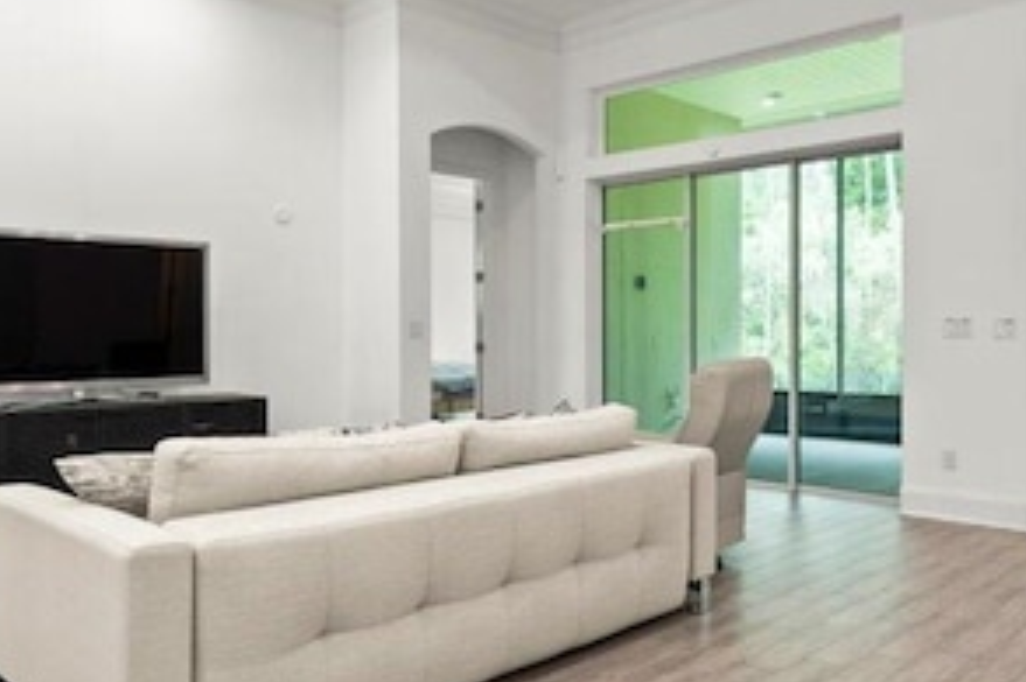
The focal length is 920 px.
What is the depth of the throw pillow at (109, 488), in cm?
247.5
